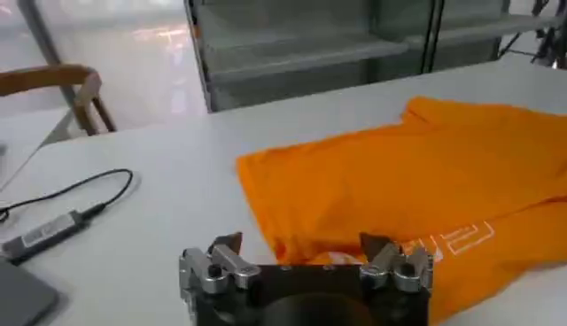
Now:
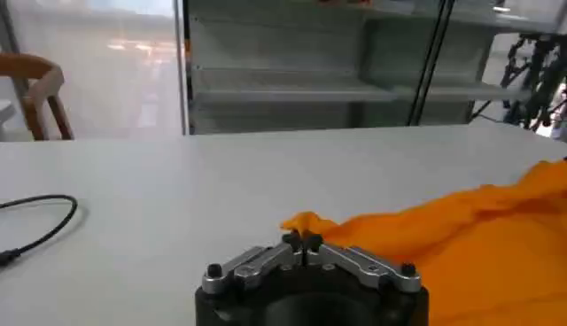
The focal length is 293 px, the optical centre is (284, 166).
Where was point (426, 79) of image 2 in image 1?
[435, 24]
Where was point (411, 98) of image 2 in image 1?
[422, 47]
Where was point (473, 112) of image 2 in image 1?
[500, 48]
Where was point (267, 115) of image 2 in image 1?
[283, 85]
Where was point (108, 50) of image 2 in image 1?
[133, 44]
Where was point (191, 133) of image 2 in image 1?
[214, 110]
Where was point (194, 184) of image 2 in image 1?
[212, 152]
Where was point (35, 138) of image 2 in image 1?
[88, 134]
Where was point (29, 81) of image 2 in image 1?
[75, 86]
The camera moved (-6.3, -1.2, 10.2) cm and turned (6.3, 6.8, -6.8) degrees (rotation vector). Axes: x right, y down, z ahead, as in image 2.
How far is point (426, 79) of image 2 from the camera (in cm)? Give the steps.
In image 1: (435, 24)
Lens distortion: small
Corrected for the turn = (435, 24) rotated by (-6.3, -6.8, 6.8) degrees = (401, 83)
Disparity in x = 401 - 426 = -25 px
Pixels from centre = 401 - 284 = 117 px
Depth = (focal length * move right - pixels from centre * move ahead) / disparity = (293 * (-6.3) - 117 * 10.2) / (-25) = (-1845.9 - 1193.4) / (-25) = -3039.3 / (-25) = 121.6 cm
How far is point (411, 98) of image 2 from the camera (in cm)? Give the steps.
In image 1: (422, 47)
Lens distortion: small
Corrected for the turn = (422, 47) rotated by (-6.3, -6.8, 6.8) degrees = (388, 101)
Disparity in x = 388 - 411 = -23 px
Pixels from centre = 388 - 284 = 104 px
Depth = (focal length * move right - pixels from centre * move ahead) / disparity = (293 * (-6.3) - 104 * 10.2) / (-23) = (-1845.9 - 1060.8) / (-23) = -2906.7 / (-23) = 126.4 cm
